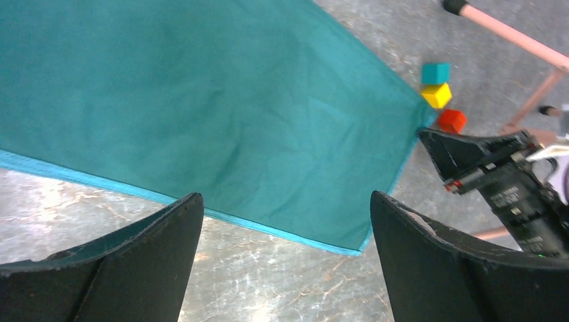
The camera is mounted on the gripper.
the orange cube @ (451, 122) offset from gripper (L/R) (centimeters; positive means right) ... +24.0
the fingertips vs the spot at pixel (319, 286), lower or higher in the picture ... higher
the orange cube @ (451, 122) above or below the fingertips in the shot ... above
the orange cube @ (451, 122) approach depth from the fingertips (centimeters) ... 23.0
